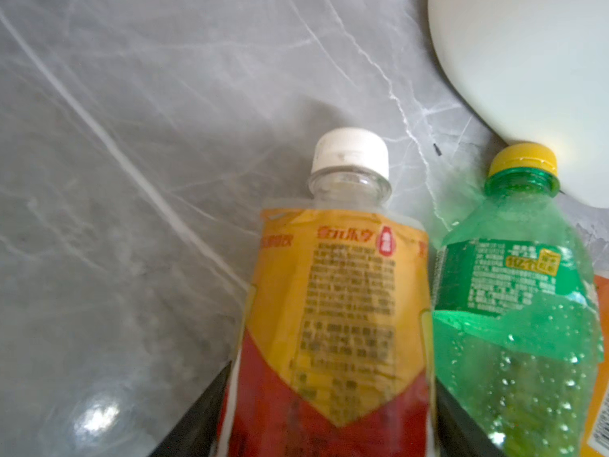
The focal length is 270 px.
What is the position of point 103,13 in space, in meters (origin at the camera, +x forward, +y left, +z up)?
(0.098, 0.068, 0.069)

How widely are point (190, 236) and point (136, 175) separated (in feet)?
0.088

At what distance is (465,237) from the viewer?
4.64 inches

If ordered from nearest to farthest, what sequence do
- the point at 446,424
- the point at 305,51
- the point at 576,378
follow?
1. the point at 446,424
2. the point at 576,378
3. the point at 305,51

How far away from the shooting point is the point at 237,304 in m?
0.110

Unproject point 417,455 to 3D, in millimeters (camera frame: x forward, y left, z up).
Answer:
(59, -26, -48)

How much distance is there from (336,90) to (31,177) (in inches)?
4.50

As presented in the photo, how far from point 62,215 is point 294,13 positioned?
0.114m

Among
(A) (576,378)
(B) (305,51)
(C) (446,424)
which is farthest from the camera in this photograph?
(B) (305,51)

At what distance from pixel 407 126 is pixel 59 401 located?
17.1 centimetres

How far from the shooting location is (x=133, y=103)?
100 mm

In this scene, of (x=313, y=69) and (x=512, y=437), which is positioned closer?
(x=512, y=437)

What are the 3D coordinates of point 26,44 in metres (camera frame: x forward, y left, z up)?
(0.092, 0.087, 0.054)

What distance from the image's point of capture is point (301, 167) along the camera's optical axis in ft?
0.388

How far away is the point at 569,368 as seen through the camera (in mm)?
84

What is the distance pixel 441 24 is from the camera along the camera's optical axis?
123 millimetres

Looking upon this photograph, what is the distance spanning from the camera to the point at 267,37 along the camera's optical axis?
0.376 ft

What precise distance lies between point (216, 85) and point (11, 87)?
0.060 metres

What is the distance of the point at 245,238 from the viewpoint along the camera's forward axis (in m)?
0.111

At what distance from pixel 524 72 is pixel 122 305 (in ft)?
0.584

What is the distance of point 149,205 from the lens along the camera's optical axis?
101 millimetres

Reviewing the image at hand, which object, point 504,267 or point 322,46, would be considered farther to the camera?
point 322,46

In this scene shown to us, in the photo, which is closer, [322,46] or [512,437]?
[512,437]
